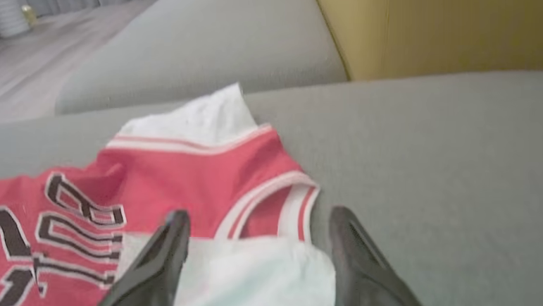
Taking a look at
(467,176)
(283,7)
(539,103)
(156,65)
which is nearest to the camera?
(467,176)

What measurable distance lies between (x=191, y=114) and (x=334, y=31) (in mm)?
572

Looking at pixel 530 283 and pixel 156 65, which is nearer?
pixel 530 283

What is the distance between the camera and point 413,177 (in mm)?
266

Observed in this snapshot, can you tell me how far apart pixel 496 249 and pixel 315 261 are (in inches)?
4.37

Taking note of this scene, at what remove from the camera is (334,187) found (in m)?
0.263

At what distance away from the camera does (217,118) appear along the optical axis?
34.5 cm

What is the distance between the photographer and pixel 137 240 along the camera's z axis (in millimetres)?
230

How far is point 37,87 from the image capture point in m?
1.779

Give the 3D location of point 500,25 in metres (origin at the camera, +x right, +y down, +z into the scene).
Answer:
(0.314, -0.174, 0.503)

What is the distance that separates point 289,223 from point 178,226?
142 mm

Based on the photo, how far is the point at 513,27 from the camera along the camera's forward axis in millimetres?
506

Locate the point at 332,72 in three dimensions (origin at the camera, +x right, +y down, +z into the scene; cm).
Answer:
(10.6, -13.9, 63.2)

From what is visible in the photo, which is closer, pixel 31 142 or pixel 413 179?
pixel 413 179

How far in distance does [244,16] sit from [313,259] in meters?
0.712

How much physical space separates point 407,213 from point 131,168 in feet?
0.739

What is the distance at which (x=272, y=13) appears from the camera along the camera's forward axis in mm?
816

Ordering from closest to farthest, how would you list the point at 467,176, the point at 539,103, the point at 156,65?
the point at 467,176, the point at 539,103, the point at 156,65

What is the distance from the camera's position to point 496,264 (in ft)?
0.655

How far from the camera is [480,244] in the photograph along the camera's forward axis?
211mm

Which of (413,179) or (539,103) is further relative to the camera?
(539,103)

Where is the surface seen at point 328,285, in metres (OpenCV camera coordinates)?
(0.031, 0.071, 0.180)

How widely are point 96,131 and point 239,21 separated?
1.548ft
